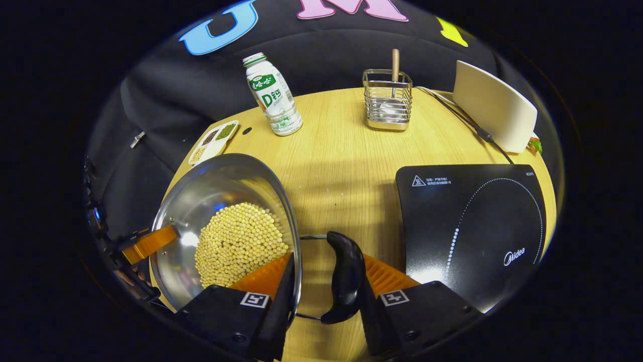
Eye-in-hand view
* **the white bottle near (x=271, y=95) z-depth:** 22.5 cm
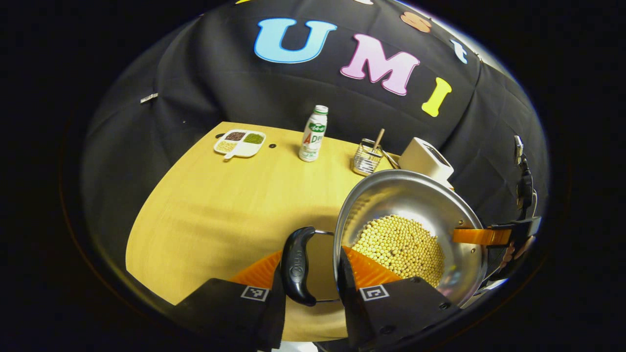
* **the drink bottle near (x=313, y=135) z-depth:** 44.2 cm
